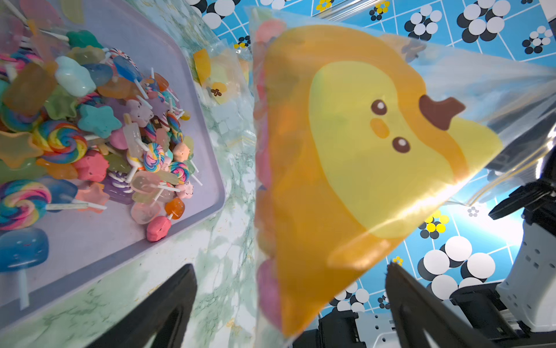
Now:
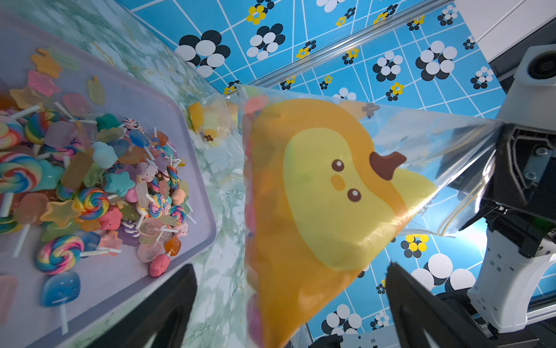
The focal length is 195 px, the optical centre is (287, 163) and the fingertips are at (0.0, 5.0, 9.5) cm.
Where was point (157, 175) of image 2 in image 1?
[152, 121]
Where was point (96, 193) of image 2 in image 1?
[66, 129]
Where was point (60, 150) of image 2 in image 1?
[6, 58]
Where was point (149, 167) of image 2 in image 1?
[142, 107]
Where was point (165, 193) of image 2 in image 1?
[164, 144]
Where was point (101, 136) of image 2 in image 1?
[72, 53]
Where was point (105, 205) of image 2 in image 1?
[81, 146]
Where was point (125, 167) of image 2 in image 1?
[108, 102]
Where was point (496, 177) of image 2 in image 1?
out of view
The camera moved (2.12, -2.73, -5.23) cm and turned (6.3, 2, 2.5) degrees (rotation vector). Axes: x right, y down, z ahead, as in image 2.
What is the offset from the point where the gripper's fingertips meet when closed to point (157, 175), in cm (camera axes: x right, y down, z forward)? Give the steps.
Same point in image 1: (152, 121)
Lens distortion: small, but non-square pixels can throw off triangulation
Depth by eye ~ 25.7 cm
Right of the camera = (x - centre x) * depth / focal length = (157 - 287) * 25.7 / 195 = -17.1 cm
Down from the camera = (y - centre y) * depth / focal length = (175 - 163) * 25.7 / 195 = 1.6 cm
From the fingertips = (right, down, depth) - fingertips = (-17.1, 1.6, 25.7) - (0.0, 5.0, 9.5) = (-17.1, -3.4, 16.2) cm
Is that point where the fingertips would close? no
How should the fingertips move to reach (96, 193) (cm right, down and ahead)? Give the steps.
Same point in image 1: (66, 129)
Lens distortion: small
Without the rotation = (66, 129) rotated by (-6.3, -2, -2.5) degrees = (51, 160)
Shift in x = 51 - 96 = -45 px
Pixels from centre = 51 - 287 = -236 px
Depth = (focal length * move right - pixels from centre * move ahead) / shift = (195 * 2.12 - (-236) * (-5.23)) / (-45) = (413.4 - 1234.28) / (-45) = -820.88 / (-45) = 18.2 cm
Right of the camera = (x - centre x) * depth / focal length = (96 - 287) * 18.2 / 195 = -17.8 cm
Down from the camera = (y - centre y) * depth / focal length = (193 - 163) * 18.2 / 195 = 2.8 cm
From the fingertips = (right, down, depth) - fingertips = (-17.8, 2.8, 18.2) - (0.0, 5.0, 9.5) = (-17.8, -2.2, 8.7) cm
Is that point where the fingertips would close? no
